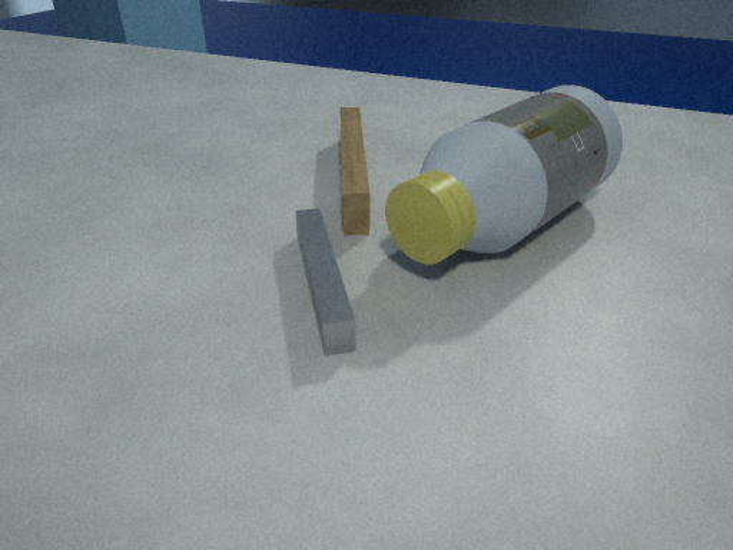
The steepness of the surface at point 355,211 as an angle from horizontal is 90 deg.
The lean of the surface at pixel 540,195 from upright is 12 deg.
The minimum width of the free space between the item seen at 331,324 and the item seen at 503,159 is 21 millimetres.
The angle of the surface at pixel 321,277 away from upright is 89 deg.
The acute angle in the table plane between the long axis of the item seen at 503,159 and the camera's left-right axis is 46 deg.
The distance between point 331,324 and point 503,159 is 83 millimetres.
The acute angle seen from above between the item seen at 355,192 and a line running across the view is 87 deg.
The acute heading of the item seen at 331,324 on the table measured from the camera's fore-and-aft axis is 12 deg.
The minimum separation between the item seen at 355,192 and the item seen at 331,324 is 9 millimetres.
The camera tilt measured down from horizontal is 34 deg.
